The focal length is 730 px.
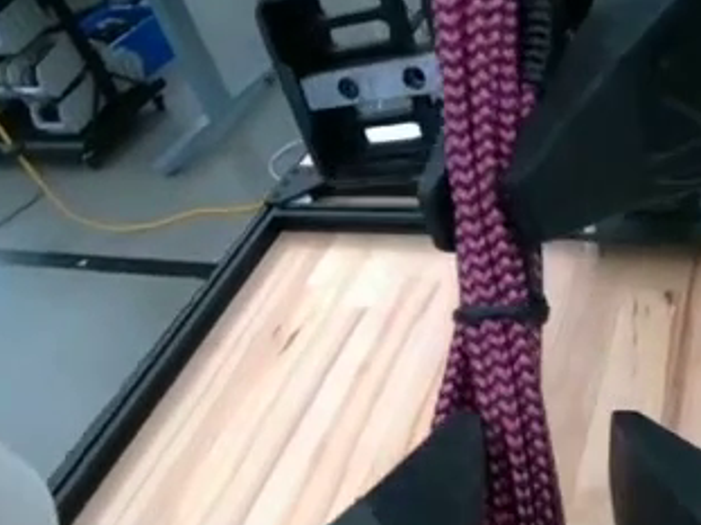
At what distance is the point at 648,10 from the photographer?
0.423 ft

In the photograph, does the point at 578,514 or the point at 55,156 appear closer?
the point at 578,514

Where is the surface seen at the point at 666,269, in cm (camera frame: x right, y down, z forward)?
(24.3, 0.4, 53.3)

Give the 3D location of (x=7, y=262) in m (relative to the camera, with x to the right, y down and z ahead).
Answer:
(-1.211, 0.011, 2.901)

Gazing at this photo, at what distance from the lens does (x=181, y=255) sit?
8.409ft

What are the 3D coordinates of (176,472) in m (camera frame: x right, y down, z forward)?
(-0.122, 0.151, 0.544)

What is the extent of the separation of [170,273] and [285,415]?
202.0 cm

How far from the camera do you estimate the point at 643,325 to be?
500 millimetres

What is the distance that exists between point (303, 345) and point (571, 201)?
19.71 inches

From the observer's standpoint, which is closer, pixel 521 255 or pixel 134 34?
pixel 521 255

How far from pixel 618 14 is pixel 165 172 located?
303.8cm

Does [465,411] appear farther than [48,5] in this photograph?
No

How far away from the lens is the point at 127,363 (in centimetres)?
221.5

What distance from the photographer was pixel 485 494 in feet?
0.319

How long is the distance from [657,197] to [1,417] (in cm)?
236.8

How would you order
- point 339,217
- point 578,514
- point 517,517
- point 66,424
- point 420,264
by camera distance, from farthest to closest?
point 66,424 → point 339,217 → point 420,264 → point 578,514 → point 517,517

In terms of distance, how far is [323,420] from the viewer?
1.754 feet

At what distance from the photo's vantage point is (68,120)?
10.511 feet

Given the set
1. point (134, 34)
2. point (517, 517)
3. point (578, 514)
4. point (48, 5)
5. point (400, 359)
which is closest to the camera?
point (517, 517)

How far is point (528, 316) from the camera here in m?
0.108

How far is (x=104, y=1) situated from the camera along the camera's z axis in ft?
11.006

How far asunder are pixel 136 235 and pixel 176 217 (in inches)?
5.94

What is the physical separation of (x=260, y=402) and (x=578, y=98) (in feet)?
1.590
